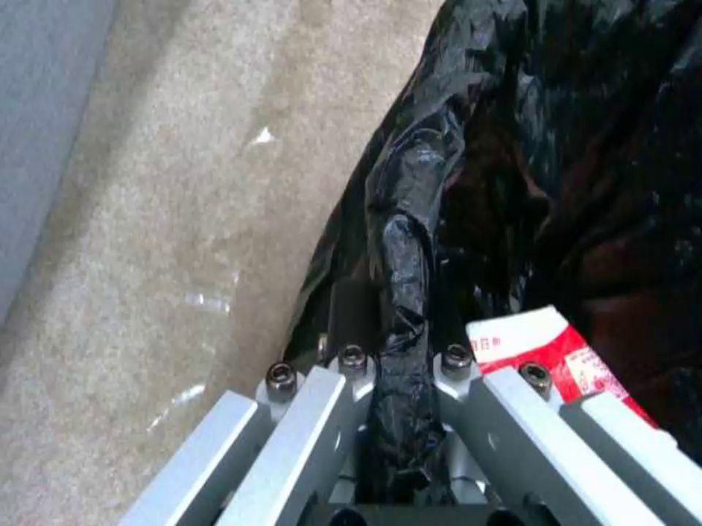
the surface at 149,343 rearward offset from the surface at 411,342: 23.7 centimetres
the surface at 142,313 to the black bag at 409,291 dist: 31.9 centimetres
measured distance the surface at 411,342 to the surface at 82,321: 34.3 centimetres
depth of the black bag at 409,291: 9.8 centimetres
camera range gap the surface at 112,313 over the surface at 264,402: 24.1 centimetres
camera-nearest of the surface at 391,452 and the surface at 142,313: the surface at 391,452
the surface at 82,321 observed depth: 31.9 centimetres
estimated 3D distance, the surface at 149,343 to the surface at 112,313: 3.9 centimetres
